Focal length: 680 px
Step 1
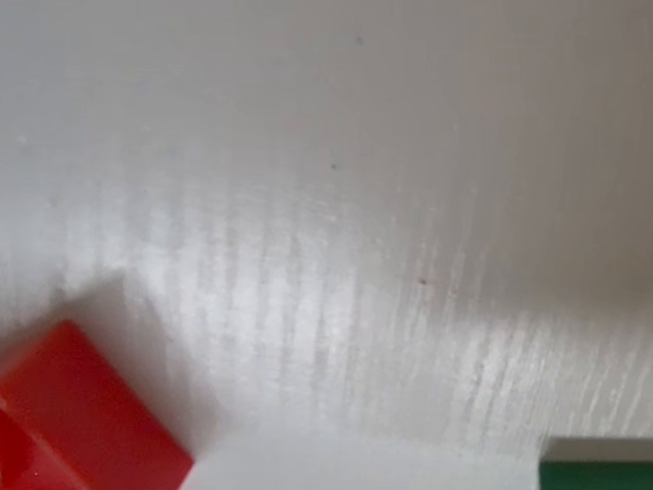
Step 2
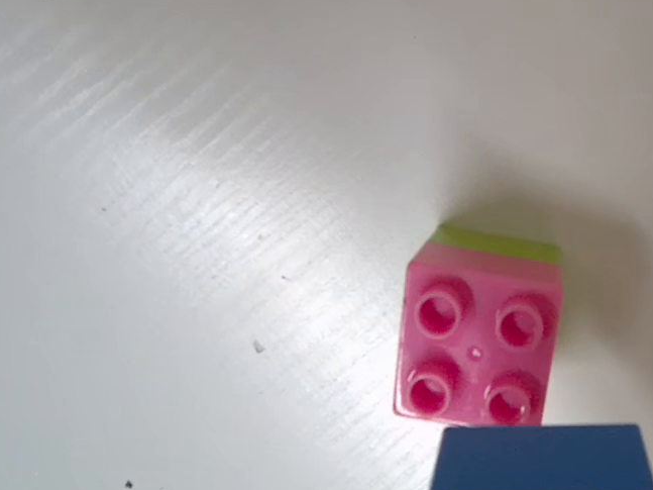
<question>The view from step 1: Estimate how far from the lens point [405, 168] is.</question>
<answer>Roughly 10.8 centimeters from the viewpoint.</answer>
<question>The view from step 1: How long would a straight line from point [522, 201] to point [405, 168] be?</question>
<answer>~1.9 centimeters</answer>
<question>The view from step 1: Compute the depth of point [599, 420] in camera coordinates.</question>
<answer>Estimated at 11.5 centimeters.</answer>
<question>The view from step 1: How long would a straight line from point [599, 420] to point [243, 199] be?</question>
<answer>Best guess: 7.1 centimeters.</answer>
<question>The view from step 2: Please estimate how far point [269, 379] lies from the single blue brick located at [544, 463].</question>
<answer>Around 10.6 centimeters.</answer>
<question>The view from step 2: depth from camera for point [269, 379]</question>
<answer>Estimated at 19.4 centimeters.</answer>
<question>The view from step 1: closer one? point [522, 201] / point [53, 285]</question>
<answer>Point [522, 201] is in front.</answer>
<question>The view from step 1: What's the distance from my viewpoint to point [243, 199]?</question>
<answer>About 11.6 centimeters.</answer>
